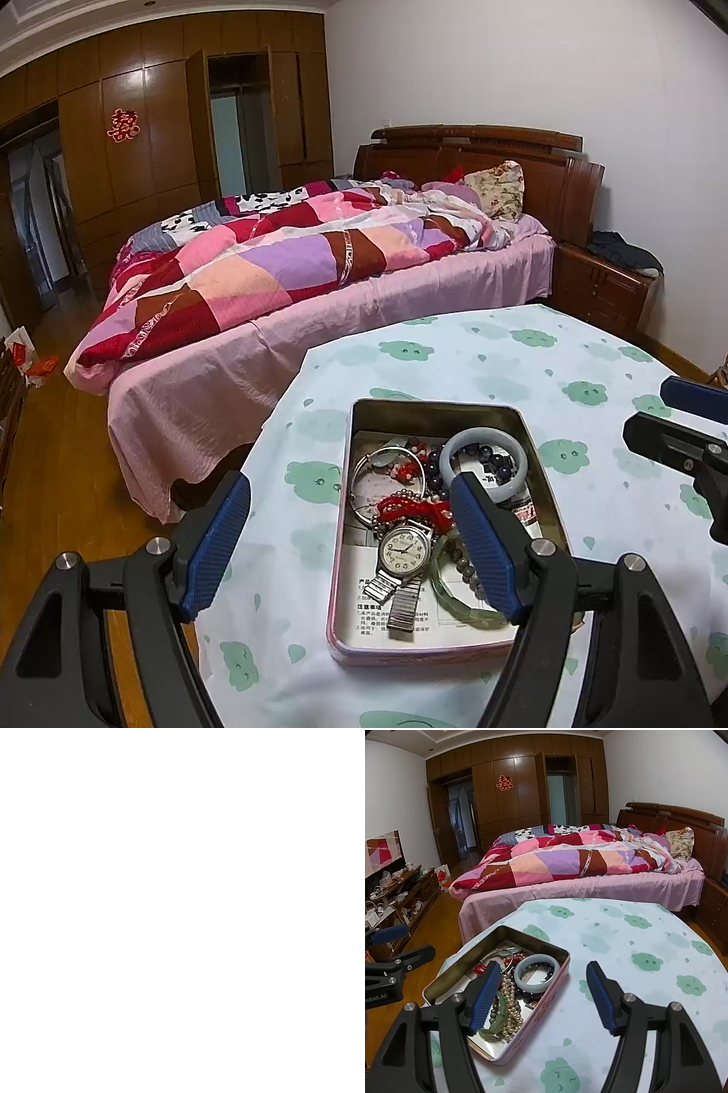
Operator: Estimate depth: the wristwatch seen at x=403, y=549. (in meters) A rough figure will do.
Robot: 0.2 meters
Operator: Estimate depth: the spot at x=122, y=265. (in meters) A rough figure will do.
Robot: 1.3 meters
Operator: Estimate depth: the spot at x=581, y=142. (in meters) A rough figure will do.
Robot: 1.3 meters
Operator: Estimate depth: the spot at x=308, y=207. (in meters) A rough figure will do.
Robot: 1.2 meters
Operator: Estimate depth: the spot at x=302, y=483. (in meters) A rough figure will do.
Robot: 0.3 meters
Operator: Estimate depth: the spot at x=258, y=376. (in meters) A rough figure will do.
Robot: 0.8 meters
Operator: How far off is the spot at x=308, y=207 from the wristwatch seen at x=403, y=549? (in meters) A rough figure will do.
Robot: 1.2 meters
